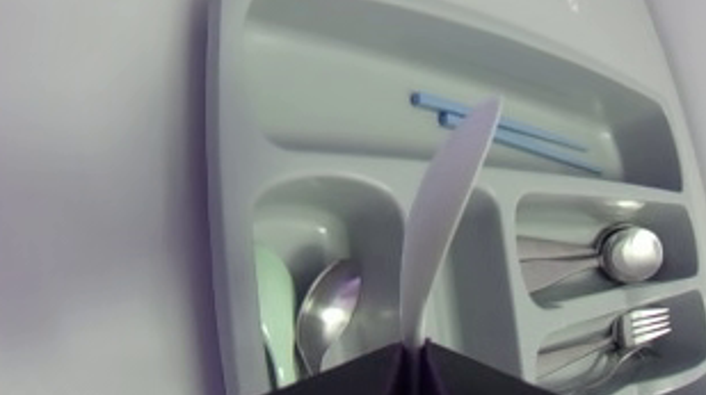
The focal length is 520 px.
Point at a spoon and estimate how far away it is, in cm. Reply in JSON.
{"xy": [327, 309], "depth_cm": 19.0}
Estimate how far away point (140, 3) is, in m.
0.174
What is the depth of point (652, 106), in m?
0.379
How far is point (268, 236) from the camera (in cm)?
19.0
